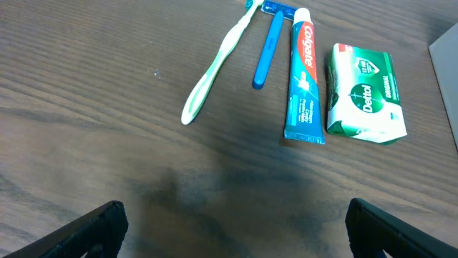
In the wrist camera image, the vertical offset of the toothbrush at (196,99) from the gripper's pointing line is 1.1 cm up.
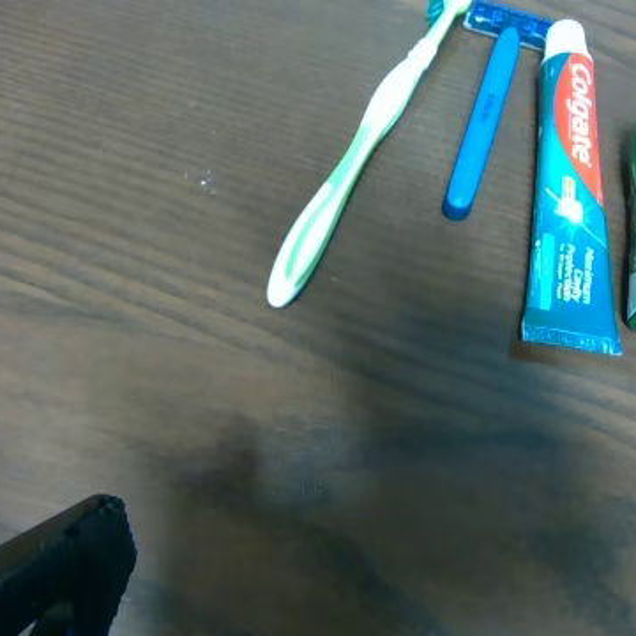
In the wrist camera image, the vertical offset of the blue razor at (520,29) from the gripper's pointing line is 7.6 cm up.
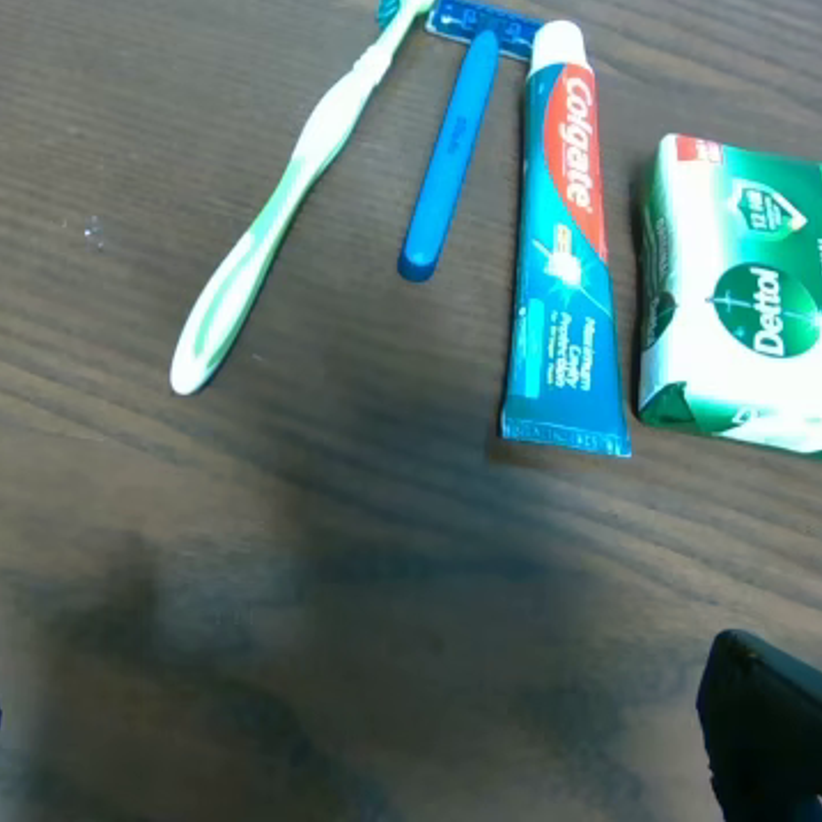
In the wrist camera image, the vertical offset of the toothbrush at (223,304) from the gripper's pointing line is 1.3 cm up.
